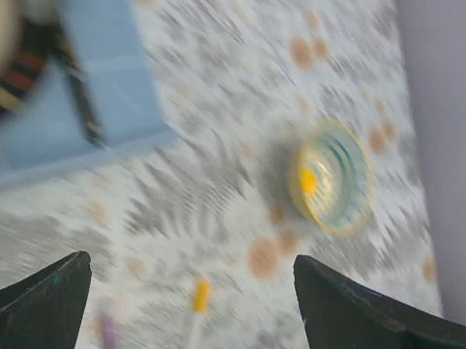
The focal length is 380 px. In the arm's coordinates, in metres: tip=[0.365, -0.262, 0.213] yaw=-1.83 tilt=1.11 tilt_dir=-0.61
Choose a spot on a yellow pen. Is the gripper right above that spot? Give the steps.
Yellow pen: at (203, 292)
Where the gripper would land: (59, 262)
Error right in the picture ≈ 0.136 m
Error up in the picture ≈ -0.028 m
Picture right, in the arm's axes = (cos(yaw), sin(yaw)) = (cos(-1.83), sin(-1.83)) = (-0.256, -0.967)
Picture up, in the arm's axes = (-sin(yaw), cos(yaw)) = (0.967, -0.256)
Move = error right × picture right + error up × picture up = 0.136 × (-0.256, -0.967) + (-0.028) × (0.967, -0.256) = (-0.062, -0.124) m
New position = tip + move = (0.365, -0.262) + (-0.062, -0.124) = (0.303, -0.386) m
Distance to move = √((-0.062)² + (-0.124)²) = 0.139 m
Lined up (within 0.02 m)? 0.139 ≥ 0.02, so no
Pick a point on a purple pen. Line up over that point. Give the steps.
Purple pen: at (108, 325)
Where the gripper would land: (59, 262)
Error right in the picture ≈ 0.042 m
Error up in the picture ≈ -0.053 m
Picture right, in the arm's axes = (cos(yaw), sin(yaw)) = (cos(-1.83), sin(-1.83)) = (-0.256, -0.967)
Picture up, in the arm's axes = (-sin(yaw), cos(yaw)) = (0.967, -0.256)
Move = error right × picture right + error up × picture up = 0.042 × (-0.256, -0.967) + (-0.053) × (0.967, -0.256) = (-0.062, -0.027) m
New position = tip + move = (0.365, -0.262) + (-0.062, -0.027) = (0.303, -0.289) m
Distance to move = √((-0.062)² + (-0.027)²) = 0.068 m
Lined up before moving (within 0.02 m)? 0.068 ≥ 0.02, so no
